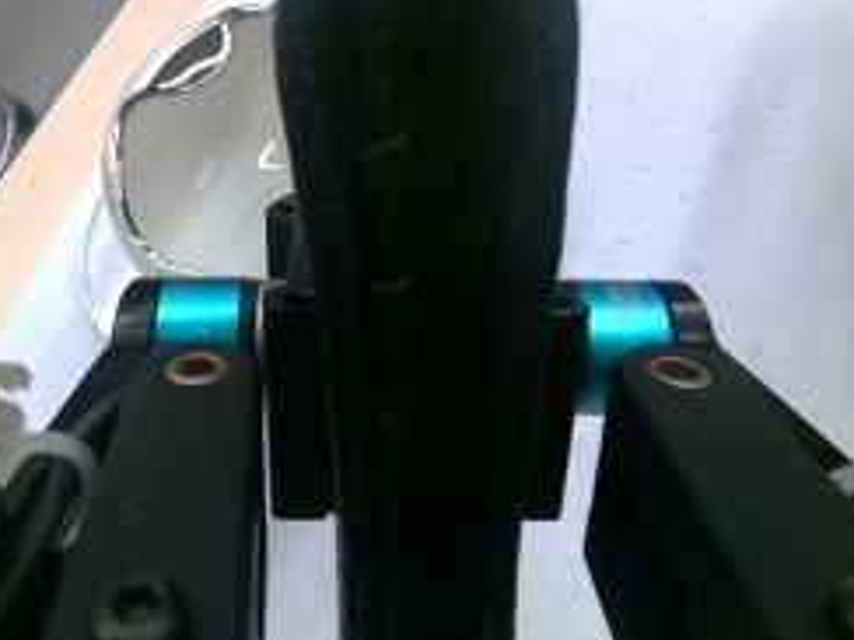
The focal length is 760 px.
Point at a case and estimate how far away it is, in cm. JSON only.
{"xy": [428, 124], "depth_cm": 6.7}
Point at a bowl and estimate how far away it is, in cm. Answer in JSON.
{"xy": [190, 155], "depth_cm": 29.9}
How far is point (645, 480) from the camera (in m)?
0.069
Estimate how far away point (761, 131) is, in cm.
36.0
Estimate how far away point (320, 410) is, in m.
0.087
